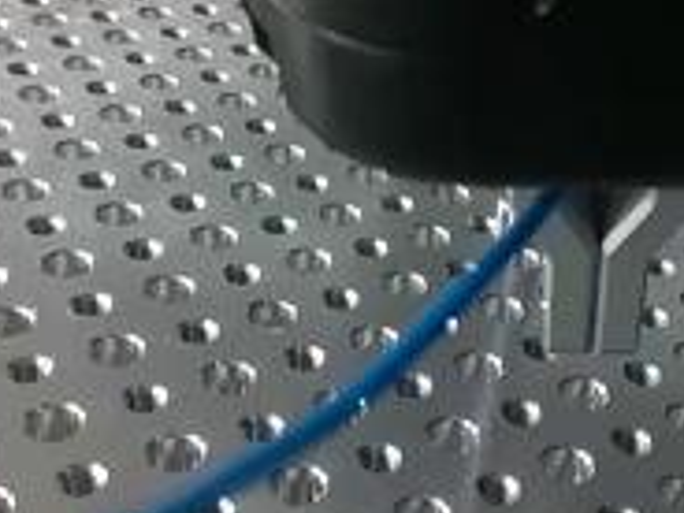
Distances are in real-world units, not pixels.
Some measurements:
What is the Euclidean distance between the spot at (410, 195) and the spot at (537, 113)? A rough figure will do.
166 millimetres
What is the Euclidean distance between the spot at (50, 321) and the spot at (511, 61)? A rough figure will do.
139 millimetres
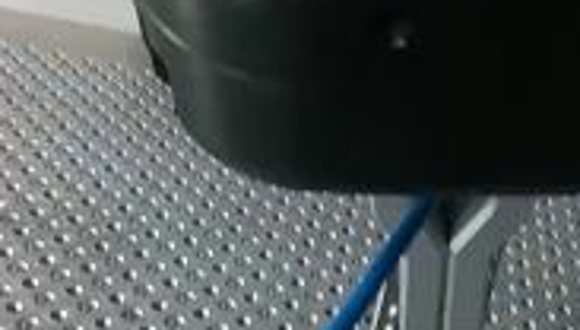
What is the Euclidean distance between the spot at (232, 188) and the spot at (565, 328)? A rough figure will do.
205 millimetres
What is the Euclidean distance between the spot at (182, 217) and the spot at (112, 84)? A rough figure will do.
173 millimetres
